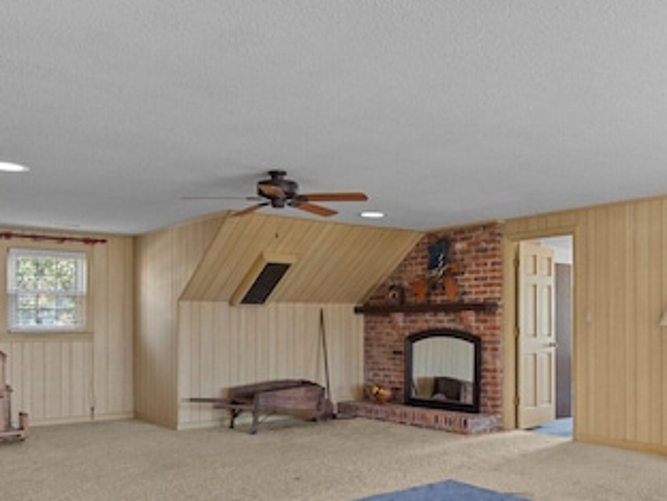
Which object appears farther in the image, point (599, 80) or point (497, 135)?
point (497, 135)

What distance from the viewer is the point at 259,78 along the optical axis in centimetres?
313

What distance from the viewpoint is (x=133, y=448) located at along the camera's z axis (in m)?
6.23

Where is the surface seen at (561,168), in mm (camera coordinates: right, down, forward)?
(1576, -557, 4711)

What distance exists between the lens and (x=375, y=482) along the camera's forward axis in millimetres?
4723

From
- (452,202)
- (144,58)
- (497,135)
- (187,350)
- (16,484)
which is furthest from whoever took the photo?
(187,350)

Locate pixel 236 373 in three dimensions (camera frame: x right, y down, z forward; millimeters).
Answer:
(-1091, 1421, 7865)

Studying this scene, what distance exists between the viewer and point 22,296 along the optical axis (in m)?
7.82

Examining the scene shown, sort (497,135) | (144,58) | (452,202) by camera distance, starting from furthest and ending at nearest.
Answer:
(452,202), (497,135), (144,58)

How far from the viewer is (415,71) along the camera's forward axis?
2.99m

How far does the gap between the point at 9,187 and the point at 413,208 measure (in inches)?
129

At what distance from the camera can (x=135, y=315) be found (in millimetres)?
8392

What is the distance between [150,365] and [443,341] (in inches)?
132

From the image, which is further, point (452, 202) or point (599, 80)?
point (452, 202)

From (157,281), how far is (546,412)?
4.54 m

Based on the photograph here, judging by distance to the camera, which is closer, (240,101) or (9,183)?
(240,101)

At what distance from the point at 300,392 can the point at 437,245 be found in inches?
89.6

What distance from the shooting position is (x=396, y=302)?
8.24 meters

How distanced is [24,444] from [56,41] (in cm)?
499

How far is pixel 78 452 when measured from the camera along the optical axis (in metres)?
6.07

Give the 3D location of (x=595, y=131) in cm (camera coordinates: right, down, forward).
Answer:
(147, -66, 383)

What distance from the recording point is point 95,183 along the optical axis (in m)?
5.34

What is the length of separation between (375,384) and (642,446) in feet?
11.9
